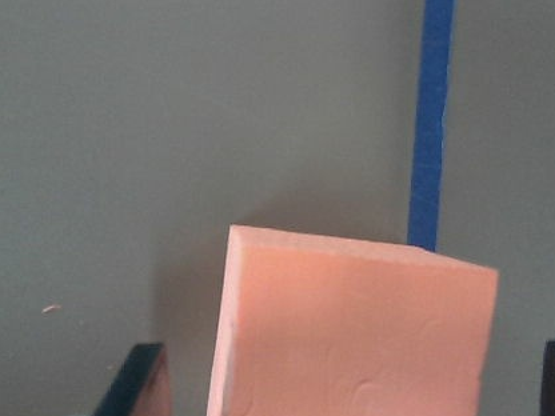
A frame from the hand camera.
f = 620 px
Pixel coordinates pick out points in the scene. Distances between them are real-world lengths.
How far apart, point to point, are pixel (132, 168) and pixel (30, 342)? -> About 5.8 centimeters
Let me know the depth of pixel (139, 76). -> About 18.4 centimeters
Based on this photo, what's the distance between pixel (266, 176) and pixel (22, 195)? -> About 7.0 centimeters
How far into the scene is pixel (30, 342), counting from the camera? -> About 18.5 centimeters
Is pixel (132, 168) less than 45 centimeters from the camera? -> Yes
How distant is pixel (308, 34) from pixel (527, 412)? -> About 14.2 centimeters
